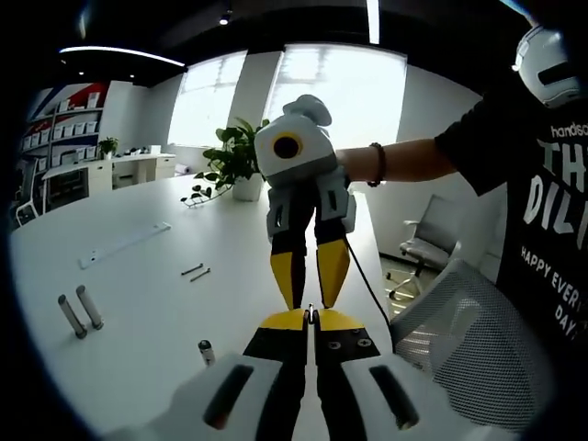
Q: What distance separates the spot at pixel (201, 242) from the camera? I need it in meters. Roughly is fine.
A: 0.42m
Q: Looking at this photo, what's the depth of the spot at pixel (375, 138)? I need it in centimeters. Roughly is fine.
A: 214cm
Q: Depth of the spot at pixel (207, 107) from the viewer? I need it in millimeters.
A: 2712mm
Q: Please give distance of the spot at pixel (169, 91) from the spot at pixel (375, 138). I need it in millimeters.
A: 4555mm
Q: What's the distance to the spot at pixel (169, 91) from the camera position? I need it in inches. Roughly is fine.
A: 112in
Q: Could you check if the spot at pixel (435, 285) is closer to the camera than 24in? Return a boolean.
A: true
